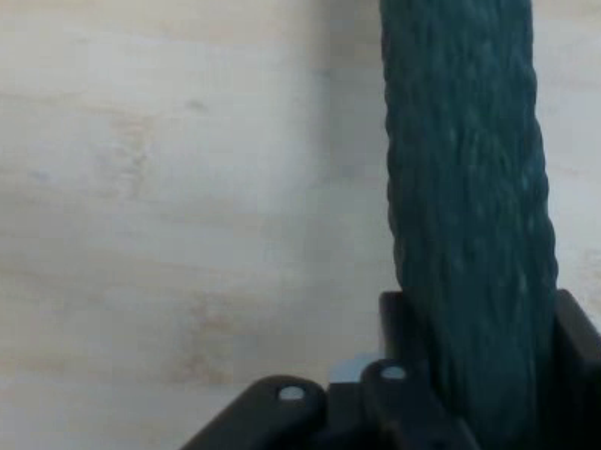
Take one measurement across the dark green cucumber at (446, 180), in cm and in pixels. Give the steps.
Physical size ~ 3.0 cm
Edge pixels: (388, 185), (545, 172)
Apparent size = sqrt((545 - 388)**2 + (185 - 172)**2) = 158 px
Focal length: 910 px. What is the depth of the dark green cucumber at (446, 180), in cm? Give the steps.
Depth = focal length * physical size / apparent size = 910 * 3.0 / 158 = 17.3 cm
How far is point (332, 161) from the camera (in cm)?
26.1
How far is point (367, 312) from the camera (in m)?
0.252
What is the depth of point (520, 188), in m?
0.172
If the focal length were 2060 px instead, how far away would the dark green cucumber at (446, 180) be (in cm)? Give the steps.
Depth = focal length * physical size / apparent size = 2060 * 3.0 / 158 = 39.1 cm
